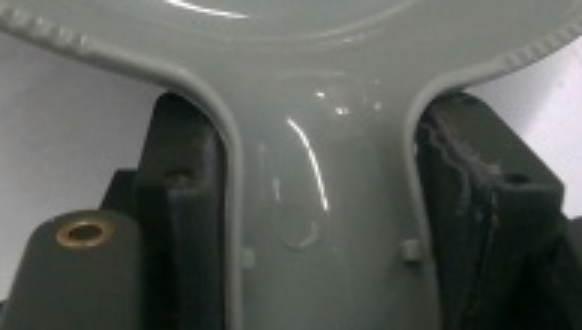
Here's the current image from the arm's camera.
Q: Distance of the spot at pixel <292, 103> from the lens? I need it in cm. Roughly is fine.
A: 10 cm from the camera.
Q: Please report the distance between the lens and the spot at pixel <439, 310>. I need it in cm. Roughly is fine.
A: Maybe 9 cm.
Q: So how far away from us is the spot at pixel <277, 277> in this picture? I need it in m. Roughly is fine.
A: 0.09 m, roughly.
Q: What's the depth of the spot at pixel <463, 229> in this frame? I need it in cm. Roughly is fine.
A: The depth is 9 cm.
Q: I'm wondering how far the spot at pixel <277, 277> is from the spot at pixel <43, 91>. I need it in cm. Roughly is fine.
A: ~8 cm
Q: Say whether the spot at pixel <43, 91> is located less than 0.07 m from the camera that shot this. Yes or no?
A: No.
